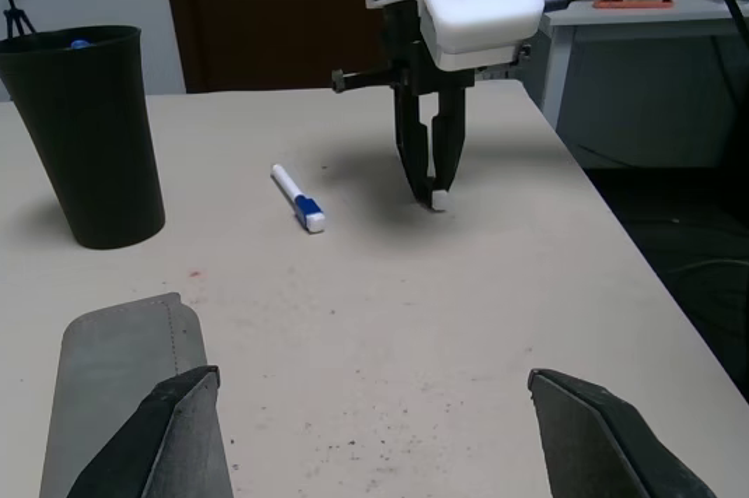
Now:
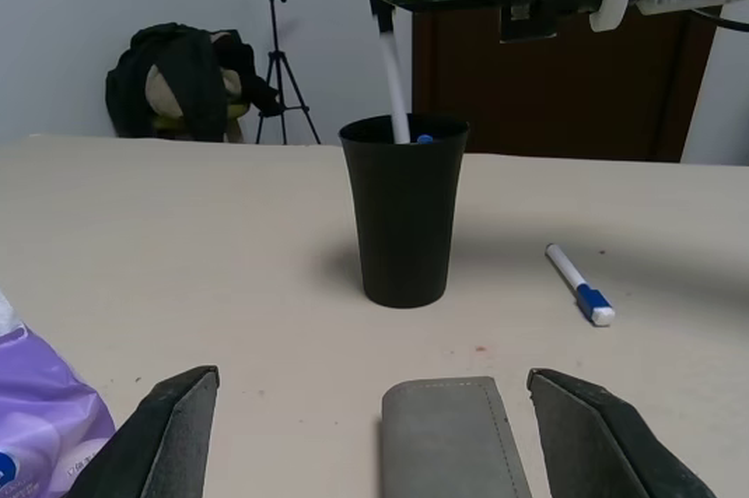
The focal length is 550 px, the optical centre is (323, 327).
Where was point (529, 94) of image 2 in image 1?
[295, 46]
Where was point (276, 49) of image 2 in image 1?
[12, 7]
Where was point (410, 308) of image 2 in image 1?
[125, 247]
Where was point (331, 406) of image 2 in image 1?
[18, 363]
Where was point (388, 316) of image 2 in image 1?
[99, 260]
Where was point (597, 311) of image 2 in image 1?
[309, 217]
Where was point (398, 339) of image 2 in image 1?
[107, 279]
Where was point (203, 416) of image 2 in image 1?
on the gripper
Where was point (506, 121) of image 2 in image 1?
[277, 75]
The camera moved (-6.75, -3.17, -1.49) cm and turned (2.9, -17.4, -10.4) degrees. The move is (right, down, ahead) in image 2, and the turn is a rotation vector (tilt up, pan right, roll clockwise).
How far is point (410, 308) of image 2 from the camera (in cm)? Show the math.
In image 1: (125, 247)
Lens distortion: small
With the camera's turn undone = (125, 247) rotated by (-2.9, 17.4, 10.4) degrees = (314, 261)
Shift in x = 314 − 410 = -96 px
Pixels from centre = 314 − 323 = -9 px
Depth = (focal length × move right − pixels from centre × move ahead) ÷ shift = (550 × (-6.75) − (-9) × (-1.49)) ÷ (-96) = (-3712.5 − 13.41) ÷ (-96) = -3725.91 ÷ (-96) = 38.8 cm
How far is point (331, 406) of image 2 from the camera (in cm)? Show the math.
In image 1: (18, 363)
Lens distortion: small
With the camera's turn undone = (18, 363) rotated by (-2.9, 17.4, 10.4) degrees = (205, 350)
Shift in x = 205 − 331 = -126 px
Pixels from centre = 205 − 323 = -118 px
Depth = (focal length × move right − pixels from centre × move ahead) ÷ shift = (550 × (-6.75) − (-118) × (-1.49)) ÷ (-126) = (-3712.5 − 175.82) ÷ (-126) = -3888.32 ÷ (-126) = 30.9 cm
